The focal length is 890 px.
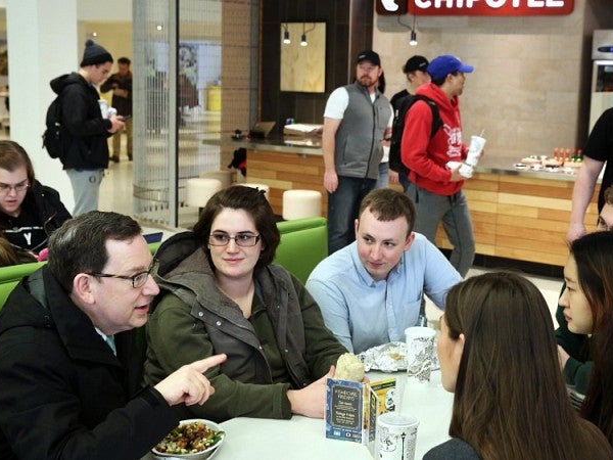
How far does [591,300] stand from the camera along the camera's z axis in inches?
89.2

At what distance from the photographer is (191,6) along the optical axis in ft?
30.9

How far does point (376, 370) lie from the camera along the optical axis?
2.87 m

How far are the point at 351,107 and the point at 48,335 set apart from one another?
4699mm

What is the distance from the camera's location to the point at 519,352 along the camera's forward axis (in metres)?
1.64

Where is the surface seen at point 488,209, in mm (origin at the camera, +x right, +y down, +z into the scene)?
(1521, -175, 7351)

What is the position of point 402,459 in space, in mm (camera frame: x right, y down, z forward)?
(228, 548, 2115)

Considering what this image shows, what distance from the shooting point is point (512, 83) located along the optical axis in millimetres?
9568

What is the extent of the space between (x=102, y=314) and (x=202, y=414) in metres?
0.50

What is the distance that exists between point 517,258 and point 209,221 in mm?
4863

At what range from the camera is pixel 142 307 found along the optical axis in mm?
2318

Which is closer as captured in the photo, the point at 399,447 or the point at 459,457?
the point at 459,457

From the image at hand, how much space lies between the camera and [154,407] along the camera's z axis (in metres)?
2.09

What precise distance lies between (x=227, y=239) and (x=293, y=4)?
8.67 m

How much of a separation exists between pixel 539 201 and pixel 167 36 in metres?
4.10

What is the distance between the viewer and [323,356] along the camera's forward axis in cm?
302

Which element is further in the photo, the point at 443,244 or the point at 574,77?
the point at 574,77

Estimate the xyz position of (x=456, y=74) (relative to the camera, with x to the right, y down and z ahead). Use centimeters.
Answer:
(97, -101, 570)

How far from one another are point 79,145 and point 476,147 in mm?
3073

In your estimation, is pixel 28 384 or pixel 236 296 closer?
pixel 28 384

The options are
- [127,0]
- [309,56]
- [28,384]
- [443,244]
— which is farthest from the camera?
[127,0]

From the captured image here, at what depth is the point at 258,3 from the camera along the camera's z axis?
36.8ft

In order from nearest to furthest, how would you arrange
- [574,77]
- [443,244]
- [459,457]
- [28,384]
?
[459,457] < [28,384] < [443,244] < [574,77]
